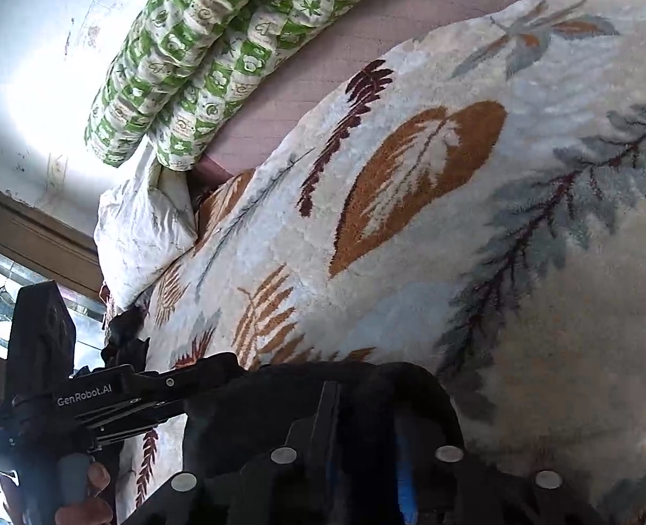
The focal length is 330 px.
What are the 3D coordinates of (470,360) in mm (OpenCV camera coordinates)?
(66, 43, 133)

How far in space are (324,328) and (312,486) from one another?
0.148 metres

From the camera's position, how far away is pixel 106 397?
13.8 centimetres

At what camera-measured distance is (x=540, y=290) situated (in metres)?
0.121

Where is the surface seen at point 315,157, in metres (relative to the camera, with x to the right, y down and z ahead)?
(-0.010, -0.117, 0.353)

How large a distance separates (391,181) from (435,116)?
69 mm

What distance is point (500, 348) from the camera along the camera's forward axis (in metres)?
0.124

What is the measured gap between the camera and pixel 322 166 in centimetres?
32.9

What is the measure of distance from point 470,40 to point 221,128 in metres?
0.375

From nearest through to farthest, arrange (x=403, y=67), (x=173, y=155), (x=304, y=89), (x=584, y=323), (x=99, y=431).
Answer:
(x=584, y=323) < (x=99, y=431) < (x=403, y=67) < (x=304, y=89) < (x=173, y=155)

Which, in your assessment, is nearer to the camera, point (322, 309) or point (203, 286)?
point (322, 309)

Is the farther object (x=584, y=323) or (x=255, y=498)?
(x=584, y=323)

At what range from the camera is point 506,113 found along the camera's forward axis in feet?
0.589

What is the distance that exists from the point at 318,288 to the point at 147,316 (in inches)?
21.22

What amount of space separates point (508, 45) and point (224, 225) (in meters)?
0.434

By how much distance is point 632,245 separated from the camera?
3.64 inches

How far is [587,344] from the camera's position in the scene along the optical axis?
0.094 m

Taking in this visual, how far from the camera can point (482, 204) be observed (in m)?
0.164

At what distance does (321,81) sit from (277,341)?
0.340 meters

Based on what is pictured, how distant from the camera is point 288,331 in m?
0.244

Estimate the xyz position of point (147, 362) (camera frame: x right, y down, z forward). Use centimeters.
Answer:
(-31.4, 16.3, 50.2)

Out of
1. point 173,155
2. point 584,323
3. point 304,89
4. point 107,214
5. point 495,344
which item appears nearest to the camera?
point 584,323

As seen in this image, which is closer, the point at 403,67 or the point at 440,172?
the point at 440,172
